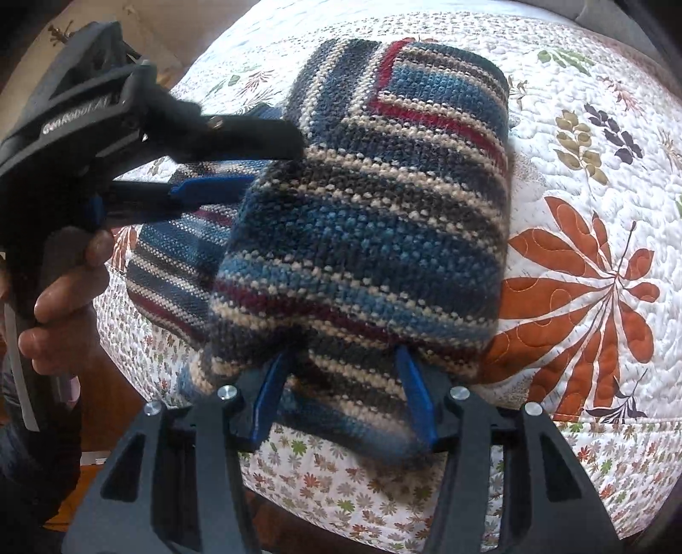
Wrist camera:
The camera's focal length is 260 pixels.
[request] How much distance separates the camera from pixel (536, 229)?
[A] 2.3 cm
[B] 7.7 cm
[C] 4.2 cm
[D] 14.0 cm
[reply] [D]
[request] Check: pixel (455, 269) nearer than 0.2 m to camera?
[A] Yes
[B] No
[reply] [A]
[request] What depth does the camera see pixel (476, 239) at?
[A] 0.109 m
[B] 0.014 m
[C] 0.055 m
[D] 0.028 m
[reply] [A]
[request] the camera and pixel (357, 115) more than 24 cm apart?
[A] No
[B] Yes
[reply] [A]
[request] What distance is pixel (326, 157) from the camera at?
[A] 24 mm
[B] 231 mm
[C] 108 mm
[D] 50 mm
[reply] [C]
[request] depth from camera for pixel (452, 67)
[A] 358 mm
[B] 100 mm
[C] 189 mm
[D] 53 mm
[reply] [B]
